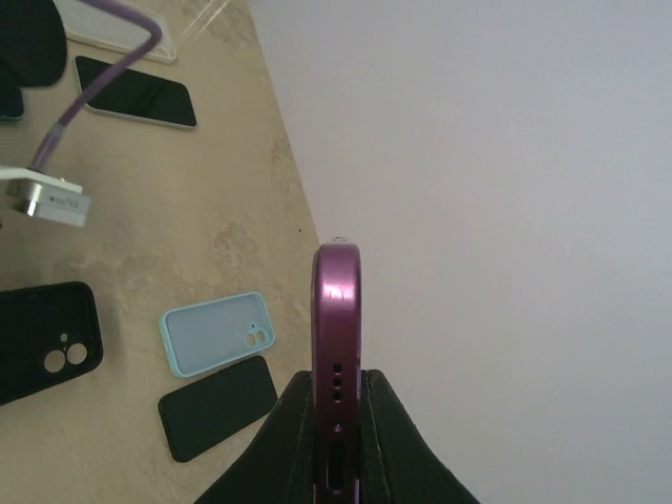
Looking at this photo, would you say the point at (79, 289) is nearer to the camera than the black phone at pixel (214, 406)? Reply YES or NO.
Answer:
YES
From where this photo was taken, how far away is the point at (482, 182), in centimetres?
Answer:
54.1 cm
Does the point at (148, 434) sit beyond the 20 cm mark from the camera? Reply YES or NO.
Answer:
YES
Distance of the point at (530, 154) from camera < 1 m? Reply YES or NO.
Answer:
YES
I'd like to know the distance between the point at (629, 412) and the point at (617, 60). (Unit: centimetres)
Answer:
39.2 cm
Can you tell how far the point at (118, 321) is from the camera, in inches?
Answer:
16.3 in
